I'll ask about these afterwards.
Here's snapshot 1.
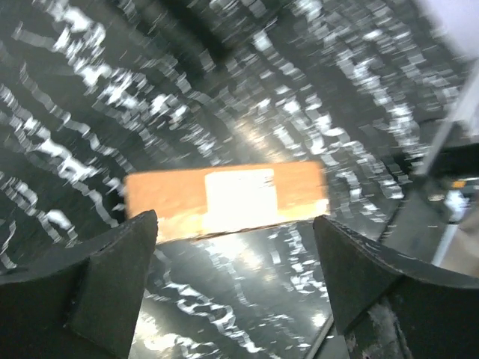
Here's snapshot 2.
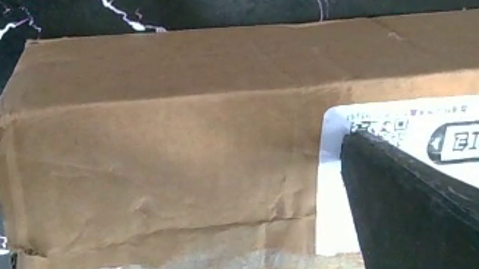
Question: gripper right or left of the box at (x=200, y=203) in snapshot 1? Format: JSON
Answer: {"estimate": "right"}

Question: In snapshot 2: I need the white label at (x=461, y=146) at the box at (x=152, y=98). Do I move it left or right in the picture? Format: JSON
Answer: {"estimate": "left"}

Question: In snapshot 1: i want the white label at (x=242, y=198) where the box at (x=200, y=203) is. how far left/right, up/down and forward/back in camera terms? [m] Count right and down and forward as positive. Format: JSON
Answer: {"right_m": -0.044, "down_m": 0.005, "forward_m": -0.018}

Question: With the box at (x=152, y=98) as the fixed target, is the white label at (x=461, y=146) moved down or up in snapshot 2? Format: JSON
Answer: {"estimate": "up"}

